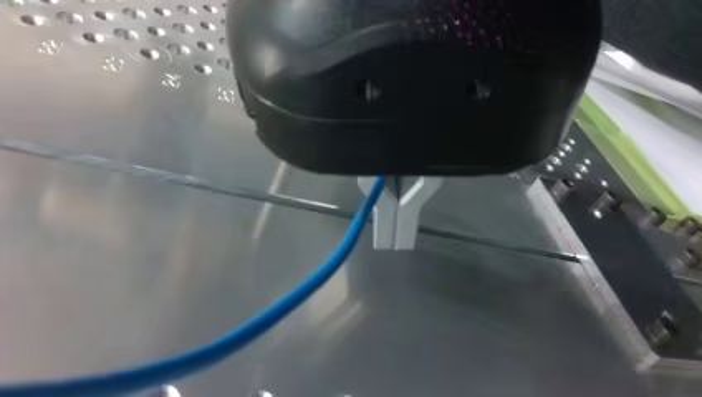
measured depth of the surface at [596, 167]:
29.8 cm
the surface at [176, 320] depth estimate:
11.6 cm
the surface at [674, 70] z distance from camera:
72.6 cm
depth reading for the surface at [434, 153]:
8.8 cm
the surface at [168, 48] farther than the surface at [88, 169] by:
6.3 cm
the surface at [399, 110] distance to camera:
8.2 cm
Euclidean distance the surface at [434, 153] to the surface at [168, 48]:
15.5 cm
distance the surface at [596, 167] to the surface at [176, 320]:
26.3 cm
